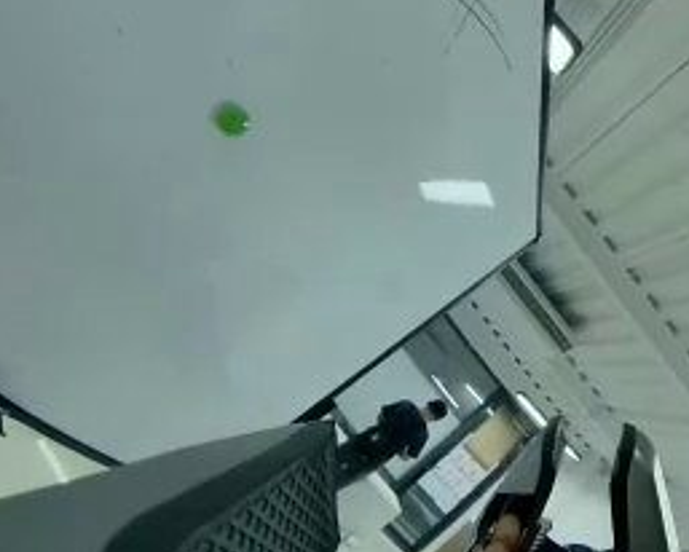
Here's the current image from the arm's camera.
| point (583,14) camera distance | 151 cm |
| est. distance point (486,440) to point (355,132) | 543 cm |
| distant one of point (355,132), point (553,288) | point (553,288) |
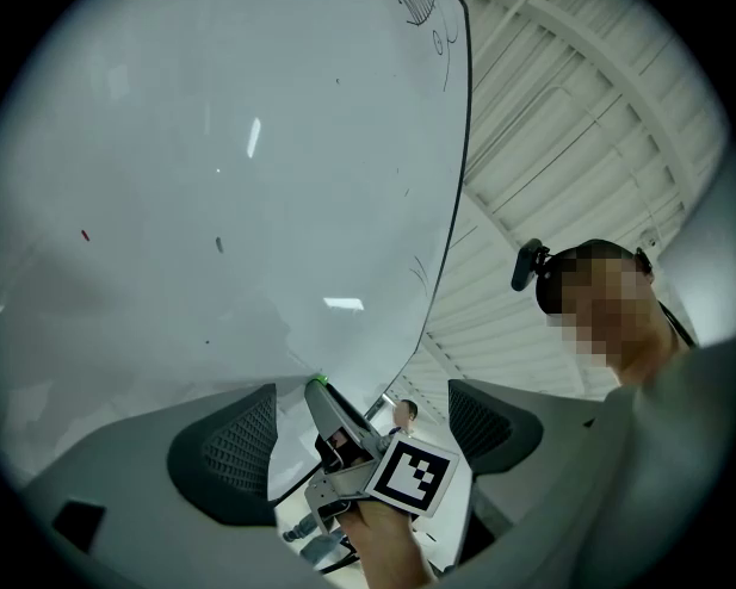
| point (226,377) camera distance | 12 cm |
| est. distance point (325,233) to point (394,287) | 19 cm |
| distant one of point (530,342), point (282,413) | point (530,342) |
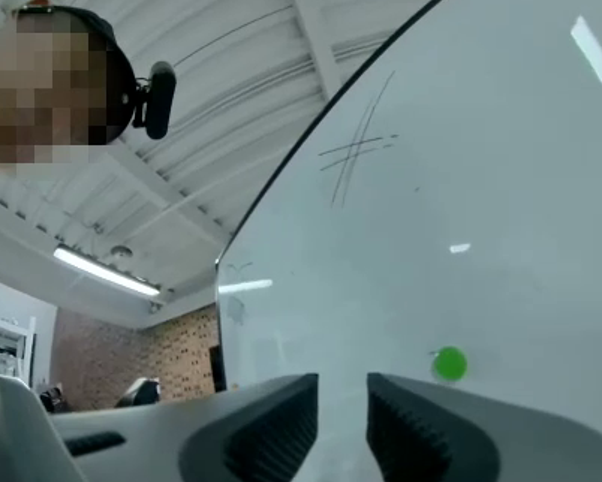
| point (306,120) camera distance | 168 cm |
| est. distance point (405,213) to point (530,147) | 15 cm |
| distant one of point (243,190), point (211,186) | point (243,190) |
